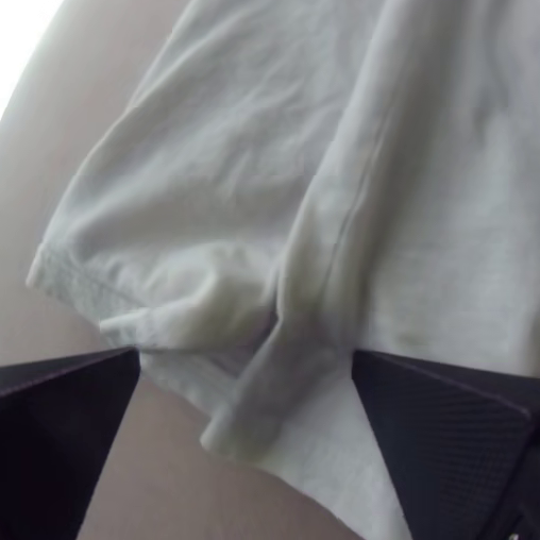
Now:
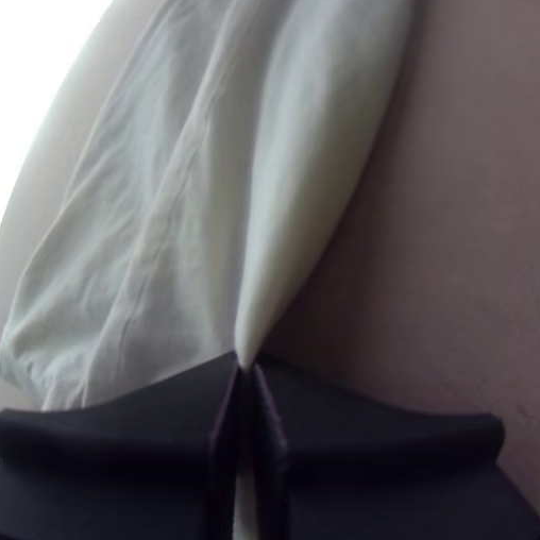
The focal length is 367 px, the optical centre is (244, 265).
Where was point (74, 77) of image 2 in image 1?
out of view
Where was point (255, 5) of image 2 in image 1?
out of view
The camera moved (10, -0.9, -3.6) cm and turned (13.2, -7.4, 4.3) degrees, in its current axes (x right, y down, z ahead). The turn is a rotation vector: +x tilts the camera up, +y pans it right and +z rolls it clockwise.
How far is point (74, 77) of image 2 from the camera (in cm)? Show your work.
Match in image 1: out of view, so can't triangulate
Depth ≈ 34.6 cm
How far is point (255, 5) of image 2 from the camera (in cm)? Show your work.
Match in image 1: out of view, so can't triangulate
Depth ≈ 15.4 cm
